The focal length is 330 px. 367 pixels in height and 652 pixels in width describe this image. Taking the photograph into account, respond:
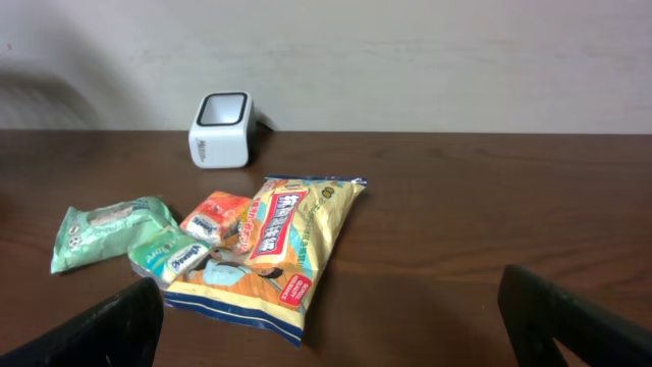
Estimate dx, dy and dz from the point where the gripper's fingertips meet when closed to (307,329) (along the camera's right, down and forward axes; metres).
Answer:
(-0.013, 0.085, 0.173)

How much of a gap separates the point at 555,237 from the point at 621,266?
5.5 centimetres

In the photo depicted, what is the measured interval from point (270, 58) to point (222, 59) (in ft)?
0.276

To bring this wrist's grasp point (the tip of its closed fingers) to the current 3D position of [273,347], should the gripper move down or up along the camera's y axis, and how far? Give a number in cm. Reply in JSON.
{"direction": "down", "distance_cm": 9.4}

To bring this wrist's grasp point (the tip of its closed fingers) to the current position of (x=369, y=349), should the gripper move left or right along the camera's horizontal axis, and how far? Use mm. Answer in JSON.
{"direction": "right", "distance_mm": 35}

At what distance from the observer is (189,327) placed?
278 mm

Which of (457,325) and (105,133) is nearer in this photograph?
(457,325)

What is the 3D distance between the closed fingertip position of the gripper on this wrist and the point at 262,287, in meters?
0.172

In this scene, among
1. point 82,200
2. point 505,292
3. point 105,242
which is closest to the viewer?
point 505,292

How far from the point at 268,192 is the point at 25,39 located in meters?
0.594

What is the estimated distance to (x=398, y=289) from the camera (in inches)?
11.65

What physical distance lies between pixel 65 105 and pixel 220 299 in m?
0.640

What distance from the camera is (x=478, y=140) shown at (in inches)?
21.40

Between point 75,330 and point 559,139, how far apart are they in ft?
2.120

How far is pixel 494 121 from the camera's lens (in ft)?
1.813

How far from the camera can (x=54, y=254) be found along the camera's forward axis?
33.4cm

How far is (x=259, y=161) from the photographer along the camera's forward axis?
52.6 cm

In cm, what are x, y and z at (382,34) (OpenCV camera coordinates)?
(9.1, -22.5, 50.1)

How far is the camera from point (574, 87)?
50.5cm

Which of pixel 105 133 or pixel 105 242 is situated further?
pixel 105 133

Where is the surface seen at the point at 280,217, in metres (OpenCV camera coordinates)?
(-0.040, 0.034, 0.316)

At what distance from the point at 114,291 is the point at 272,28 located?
42.0 cm

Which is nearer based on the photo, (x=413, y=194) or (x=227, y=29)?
(x=413, y=194)

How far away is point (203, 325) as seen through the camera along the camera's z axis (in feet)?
0.911

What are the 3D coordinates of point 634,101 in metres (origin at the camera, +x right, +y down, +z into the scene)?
(0.481, -0.125, 0.506)

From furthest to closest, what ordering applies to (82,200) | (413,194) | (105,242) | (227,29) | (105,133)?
(105,133) > (227,29) > (82,200) > (413,194) > (105,242)

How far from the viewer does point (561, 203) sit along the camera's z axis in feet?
1.268
